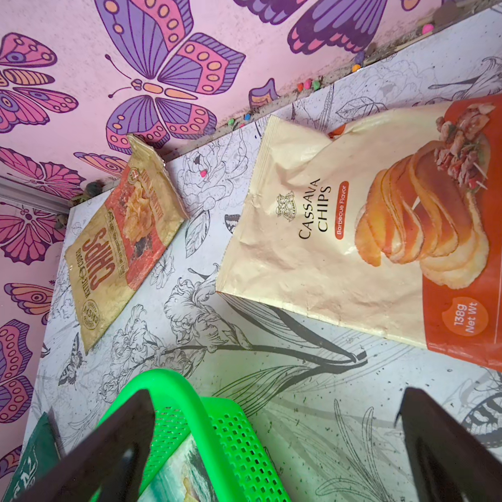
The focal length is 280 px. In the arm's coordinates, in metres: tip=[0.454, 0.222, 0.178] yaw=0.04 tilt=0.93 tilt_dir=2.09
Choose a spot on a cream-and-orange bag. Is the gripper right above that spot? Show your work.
Cream-and-orange bag: pixel (421, 231)
Where the gripper would land: (388, 374)
Offset right in the picture ~ 0.040 m
Offset up in the picture ~ 0.100 m
Picture right, in the arm's axes = (cos(yaw), sin(yaw)) = (cos(0.04), sin(0.04)) = (0.999, 0.040)
Picture up, in the arm's axes = (-sin(yaw), cos(yaw)) = (-0.040, 0.999)
Move = offset right * picture right + offset up * picture up = 0.040 * (0.999, 0.040) + 0.100 * (-0.040, 0.999) = (0.036, 0.102) m
Target = tip + move = (0.454, 0.222) + (0.036, 0.102) = (0.490, 0.324) m
Distance to move = sqrt(0.036**2 + 0.102**2) = 0.108 m
Lined up (within 0.02 m)? 0.108 >= 0.02, so no
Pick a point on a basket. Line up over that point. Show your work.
Basket: pixel (239, 457)
Where the gripper would land: (388, 374)
Offset right in the picture ~ -0.111 m
Offset up in the picture ~ -0.060 m
Picture right, in the arm's axes = (cos(yaw), sin(yaw)) = (cos(0.04), sin(0.04)) = (0.999, 0.040)
Picture up, in the arm's axes = (-sin(yaw), cos(yaw)) = (-0.040, 0.999)
Move = offset right * picture right + offset up * picture up = -0.111 * (0.999, 0.040) + (-0.060) * (-0.040, 0.999) = (-0.108, -0.064) m
Target = tip + move = (0.454, 0.222) + (-0.108, -0.064) = (0.346, 0.158) m
Distance to move = sqrt((-0.108)**2 + (-0.064)**2) = 0.126 m
Lined up already (within 0.02 m)? 0.126 >= 0.02, so no
